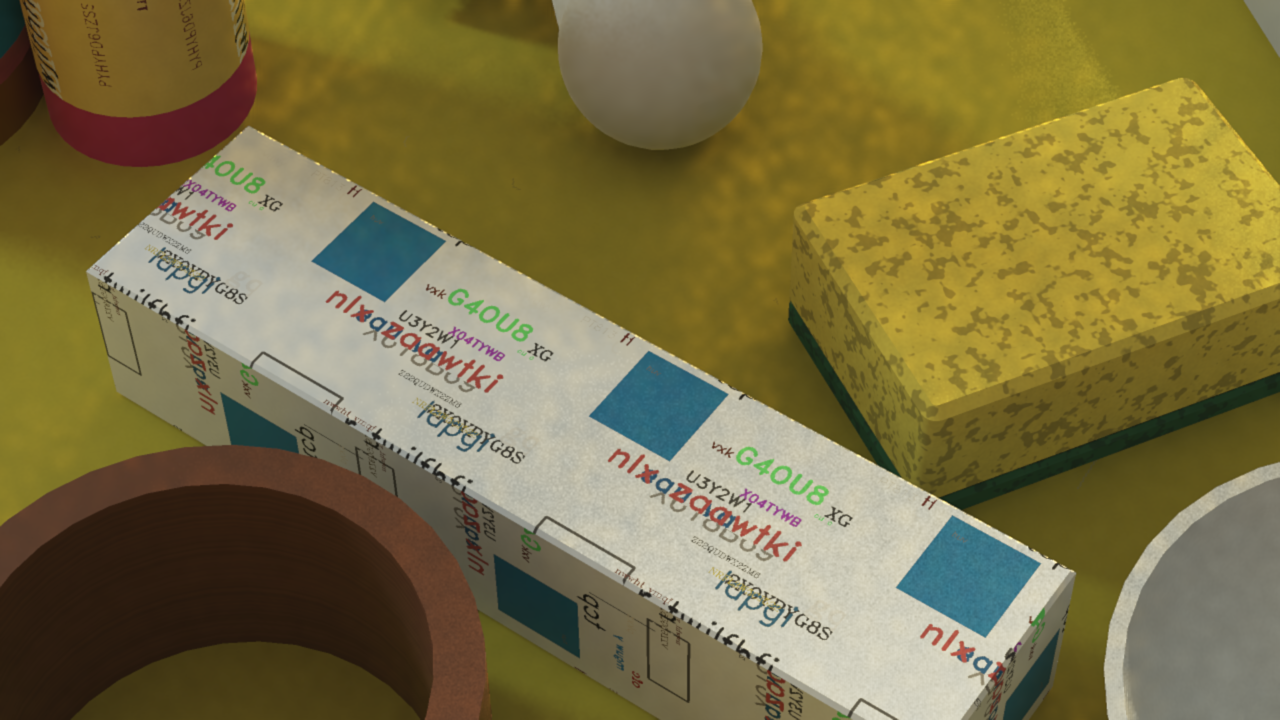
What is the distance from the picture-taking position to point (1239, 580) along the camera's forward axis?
0.472 metres

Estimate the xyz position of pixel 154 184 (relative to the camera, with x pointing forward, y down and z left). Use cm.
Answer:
(55.9, -3.7, 10.2)

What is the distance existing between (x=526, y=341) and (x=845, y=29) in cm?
14.2

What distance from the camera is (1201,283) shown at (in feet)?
1.622

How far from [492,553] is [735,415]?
0.049 metres

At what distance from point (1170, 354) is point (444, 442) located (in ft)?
0.445

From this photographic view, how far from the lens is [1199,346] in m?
0.495

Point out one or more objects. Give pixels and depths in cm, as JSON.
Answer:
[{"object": "box", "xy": [570, 461], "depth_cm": 46.5}]

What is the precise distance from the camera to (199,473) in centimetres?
45.1

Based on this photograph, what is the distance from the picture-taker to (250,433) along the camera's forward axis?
1.636ft

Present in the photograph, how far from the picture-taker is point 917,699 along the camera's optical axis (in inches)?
17.08

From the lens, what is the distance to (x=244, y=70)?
564mm

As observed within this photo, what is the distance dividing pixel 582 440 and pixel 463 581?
4.3 cm

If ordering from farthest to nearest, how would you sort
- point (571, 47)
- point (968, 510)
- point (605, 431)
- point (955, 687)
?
point (571, 47) > point (968, 510) > point (605, 431) > point (955, 687)

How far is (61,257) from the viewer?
54.6 centimetres

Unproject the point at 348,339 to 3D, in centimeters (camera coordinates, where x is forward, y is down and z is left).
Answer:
(48.3, -0.4, 5.3)

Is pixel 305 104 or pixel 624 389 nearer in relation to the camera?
pixel 624 389

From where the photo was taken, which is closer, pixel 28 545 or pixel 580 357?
pixel 28 545
